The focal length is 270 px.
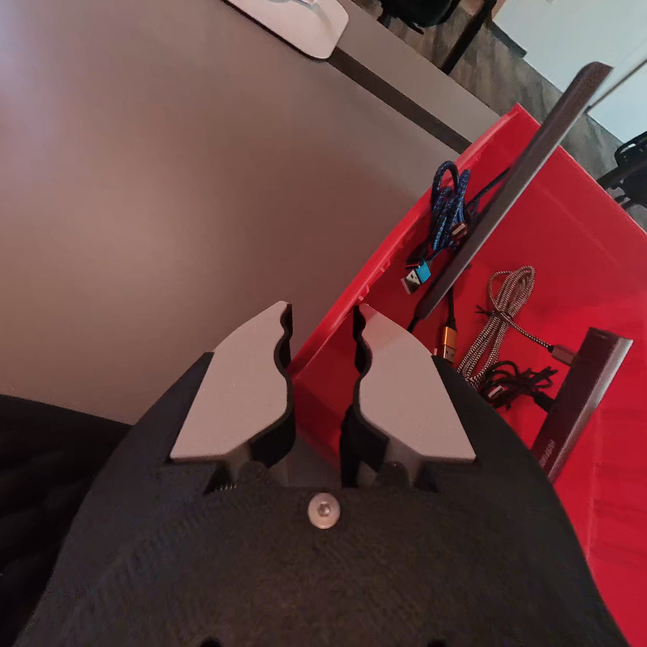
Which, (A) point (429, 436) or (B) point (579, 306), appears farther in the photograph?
(B) point (579, 306)

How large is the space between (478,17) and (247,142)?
6.122ft

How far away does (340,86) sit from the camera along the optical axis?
0.316 metres

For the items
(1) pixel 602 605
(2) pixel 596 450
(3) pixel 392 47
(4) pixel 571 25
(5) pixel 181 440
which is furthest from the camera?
(4) pixel 571 25

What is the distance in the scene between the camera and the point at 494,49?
2.947 m

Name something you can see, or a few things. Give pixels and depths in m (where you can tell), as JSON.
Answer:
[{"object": "blue braided cable", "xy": [446, 210]}, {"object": "grey braided cable", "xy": [497, 315]}, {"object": "long grey hub", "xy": [518, 189], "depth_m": 0.121}]

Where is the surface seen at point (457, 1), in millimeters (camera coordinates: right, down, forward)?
(697, -1673, 1409)

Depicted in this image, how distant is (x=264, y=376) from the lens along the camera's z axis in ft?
0.277

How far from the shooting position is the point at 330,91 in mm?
305

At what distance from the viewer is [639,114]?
10.913 ft

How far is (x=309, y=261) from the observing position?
0.216 meters

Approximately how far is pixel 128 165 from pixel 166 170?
23 mm

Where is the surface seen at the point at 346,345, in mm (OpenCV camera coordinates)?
(17, 17, 200)

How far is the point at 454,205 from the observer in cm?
12.8

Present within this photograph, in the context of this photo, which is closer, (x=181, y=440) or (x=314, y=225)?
(x=181, y=440)

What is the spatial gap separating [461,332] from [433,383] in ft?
0.633

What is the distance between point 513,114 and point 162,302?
290mm

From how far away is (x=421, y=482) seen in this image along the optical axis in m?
0.063
